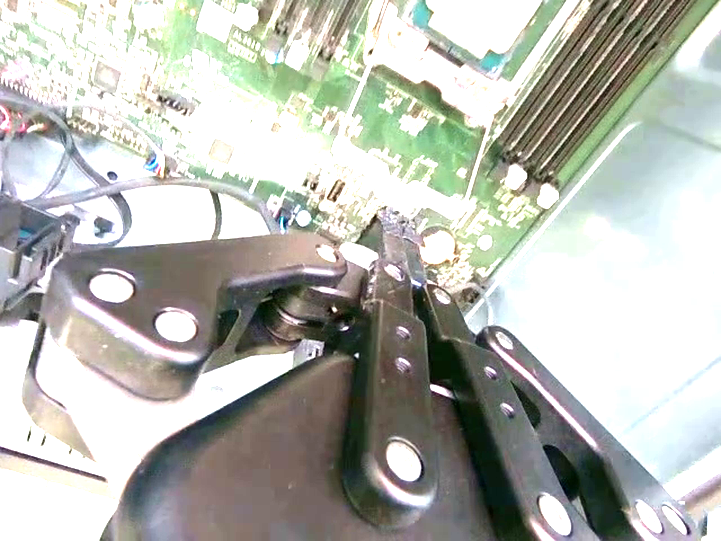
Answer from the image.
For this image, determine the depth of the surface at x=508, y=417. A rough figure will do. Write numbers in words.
eighty-three millimetres
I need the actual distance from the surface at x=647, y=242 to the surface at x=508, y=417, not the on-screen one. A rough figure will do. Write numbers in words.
one hundred thirty-one millimetres
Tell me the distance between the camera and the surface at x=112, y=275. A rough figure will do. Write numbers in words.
seventy-two millimetres
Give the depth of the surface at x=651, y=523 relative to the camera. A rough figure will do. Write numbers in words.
seventy-eight millimetres
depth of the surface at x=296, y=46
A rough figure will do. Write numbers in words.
one hundred eighty-one millimetres
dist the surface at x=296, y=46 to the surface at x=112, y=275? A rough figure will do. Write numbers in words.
one hundred forty-three millimetres
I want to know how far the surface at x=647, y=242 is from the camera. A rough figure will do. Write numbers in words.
one hundred seventy-four millimetres
